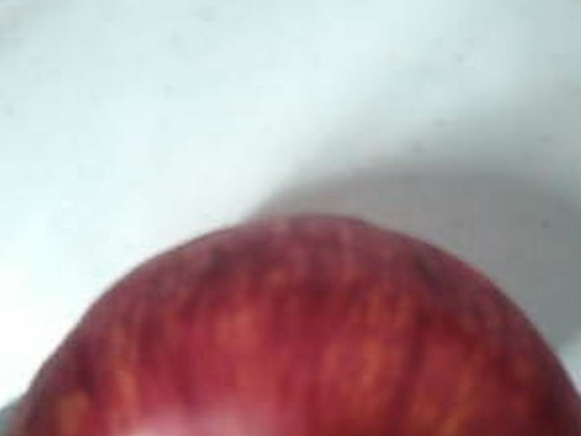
Q1. The surface at column 12, row 272 and the surface at column 167, row 409: which of them is farther from the lens?
A1. the surface at column 12, row 272

Q2. Range to the surface at column 373, row 294?
A2. about 8.3 centimeters

Q3. The surface at column 143, row 268 and the surface at column 161, row 131: which is further from the camera?
A3. the surface at column 161, row 131

Q4. is the surface at column 14, row 393 closer than 30 centimeters to the camera
Yes or no?
A4. yes

Q5. What's the depth to the surface at column 193, row 163?
A5. about 13.9 centimeters

Q6. What is the direct line distance between the surface at column 161, row 131 and the surface at column 193, row 163?
A6. about 0.7 centimeters

